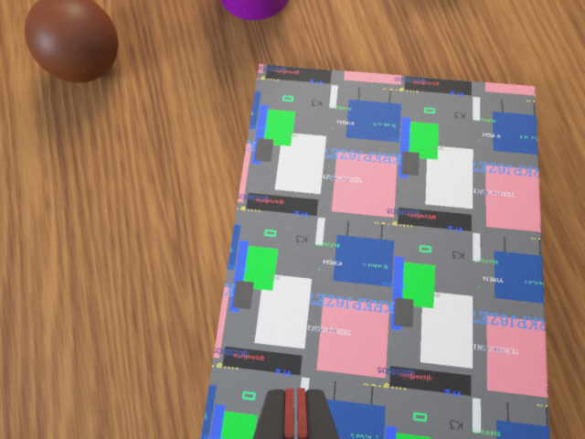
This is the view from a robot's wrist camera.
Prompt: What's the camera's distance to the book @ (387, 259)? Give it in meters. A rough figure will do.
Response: 0.21 meters

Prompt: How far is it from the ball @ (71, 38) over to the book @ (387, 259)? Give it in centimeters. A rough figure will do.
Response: 18 centimeters

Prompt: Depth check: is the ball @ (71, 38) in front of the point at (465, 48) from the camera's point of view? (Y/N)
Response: Y

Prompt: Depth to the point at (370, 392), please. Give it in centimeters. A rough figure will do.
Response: 19 centimeters

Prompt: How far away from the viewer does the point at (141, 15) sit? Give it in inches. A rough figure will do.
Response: 10 inches

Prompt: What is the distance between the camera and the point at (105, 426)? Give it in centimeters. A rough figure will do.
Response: 20 centimeters

